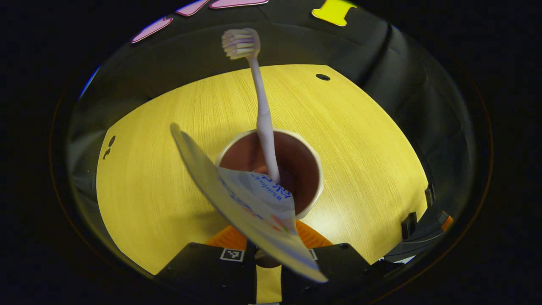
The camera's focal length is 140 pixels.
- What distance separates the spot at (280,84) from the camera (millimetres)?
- I'd estimate 342 mm.
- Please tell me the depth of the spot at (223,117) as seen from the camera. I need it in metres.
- 0.279 m from the camera.
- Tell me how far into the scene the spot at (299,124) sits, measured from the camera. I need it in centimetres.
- Close to 27.2 cm.
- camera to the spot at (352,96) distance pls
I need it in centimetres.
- Roughly 33.9 cm from the viewpoint.
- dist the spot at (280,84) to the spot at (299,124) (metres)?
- Estimated: 0.175 m.
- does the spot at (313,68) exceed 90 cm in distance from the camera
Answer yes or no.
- no
